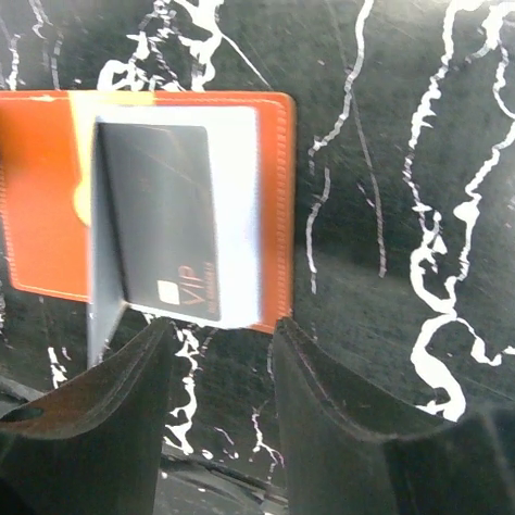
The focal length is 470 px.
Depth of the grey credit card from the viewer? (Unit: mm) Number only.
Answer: 187
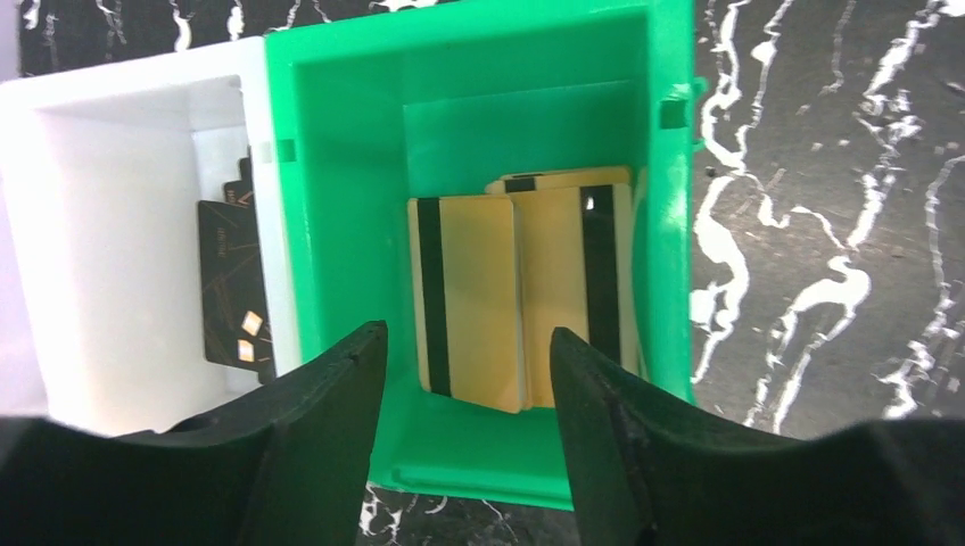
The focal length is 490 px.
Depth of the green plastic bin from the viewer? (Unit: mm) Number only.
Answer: 207
